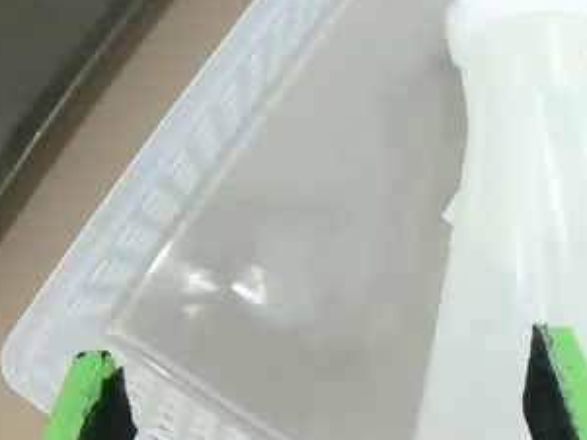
For this image, determine the depth of the spot at pixel (486, 36). Use mm. 214
The spot at pixel (350, 189) and the spot at pixel (486, 36): distance (mm)? 73
How far is the spot at pixel (299, 187) from me, looking through this camera (mm)? 249
